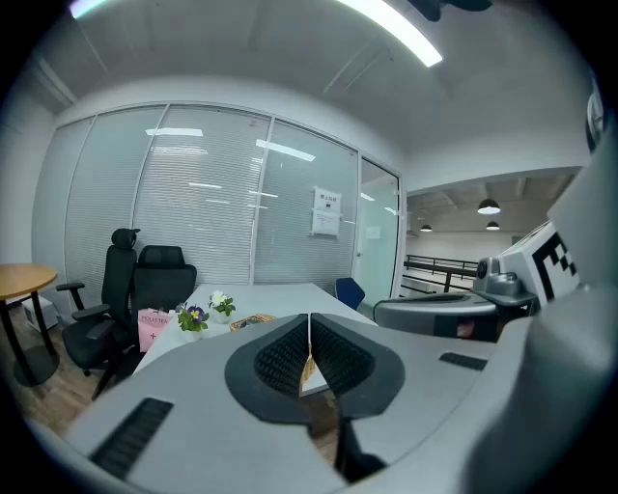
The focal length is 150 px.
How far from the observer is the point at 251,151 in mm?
1148

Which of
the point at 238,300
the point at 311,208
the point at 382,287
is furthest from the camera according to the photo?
the point at 382,287

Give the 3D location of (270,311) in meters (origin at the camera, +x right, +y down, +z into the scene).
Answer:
(-0.206, 0.378, 0.766)

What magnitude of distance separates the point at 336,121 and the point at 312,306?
2.133 m

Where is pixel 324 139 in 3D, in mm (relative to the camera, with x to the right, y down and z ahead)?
(203, -1217, 1469)

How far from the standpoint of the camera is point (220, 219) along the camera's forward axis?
1075mm

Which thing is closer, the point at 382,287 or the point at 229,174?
the point at 229,174

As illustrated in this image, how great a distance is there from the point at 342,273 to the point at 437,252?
267.0 cm

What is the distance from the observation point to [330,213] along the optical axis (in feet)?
4.931

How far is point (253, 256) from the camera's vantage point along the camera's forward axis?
118.6 centimetres

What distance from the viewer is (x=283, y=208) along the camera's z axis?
1.307 m

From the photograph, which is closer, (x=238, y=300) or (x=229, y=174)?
(x=238, y=300)

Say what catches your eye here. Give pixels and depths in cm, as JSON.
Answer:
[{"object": "box", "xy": [254, 319], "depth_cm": 52.5}]

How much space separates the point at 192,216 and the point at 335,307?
4.144 feet

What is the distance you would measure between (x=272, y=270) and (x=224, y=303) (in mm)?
715

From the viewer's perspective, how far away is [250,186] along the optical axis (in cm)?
116.6

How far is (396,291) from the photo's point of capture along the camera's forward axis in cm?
206.4

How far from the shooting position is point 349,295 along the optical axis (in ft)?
4.455
